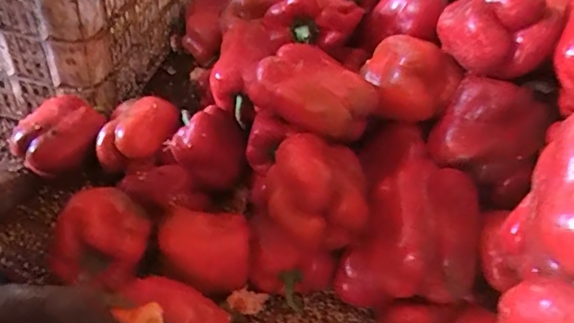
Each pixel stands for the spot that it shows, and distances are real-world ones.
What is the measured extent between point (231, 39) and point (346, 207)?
0.34 metres

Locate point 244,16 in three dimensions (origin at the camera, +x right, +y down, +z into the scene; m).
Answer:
(-0.061, -0.209, 0.735)

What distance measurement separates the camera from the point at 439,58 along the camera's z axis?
542 millimetres

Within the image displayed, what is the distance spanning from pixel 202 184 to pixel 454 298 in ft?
1.03

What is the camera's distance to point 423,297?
46.8 centimetres

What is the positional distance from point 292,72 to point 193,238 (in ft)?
0.67

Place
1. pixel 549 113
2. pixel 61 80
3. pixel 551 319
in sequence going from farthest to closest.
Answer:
pixel 61 80
pixel 549 113
pixel 551 319

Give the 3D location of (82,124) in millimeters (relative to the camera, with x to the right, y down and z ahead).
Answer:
(-260, -46, 648)

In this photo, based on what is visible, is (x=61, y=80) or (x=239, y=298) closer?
(x=239, y=298)

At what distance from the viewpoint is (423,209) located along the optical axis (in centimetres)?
47.1

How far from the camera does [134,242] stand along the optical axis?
52.7 cm

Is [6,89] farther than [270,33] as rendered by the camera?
Yes

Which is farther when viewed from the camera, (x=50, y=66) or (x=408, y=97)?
(x=50, y=66)

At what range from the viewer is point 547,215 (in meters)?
0.30

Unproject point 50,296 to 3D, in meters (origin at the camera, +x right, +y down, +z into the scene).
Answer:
(-0.133, 0.076, 0.287)

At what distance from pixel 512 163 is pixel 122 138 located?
450mm

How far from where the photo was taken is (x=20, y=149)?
64.4 cm

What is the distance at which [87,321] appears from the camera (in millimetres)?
282

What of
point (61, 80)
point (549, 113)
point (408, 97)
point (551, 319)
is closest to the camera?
point (551, 319)

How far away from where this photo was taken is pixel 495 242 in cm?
45.1

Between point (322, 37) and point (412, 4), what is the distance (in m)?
0.12

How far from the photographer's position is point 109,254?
19.87 inches

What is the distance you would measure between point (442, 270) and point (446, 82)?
0.20m
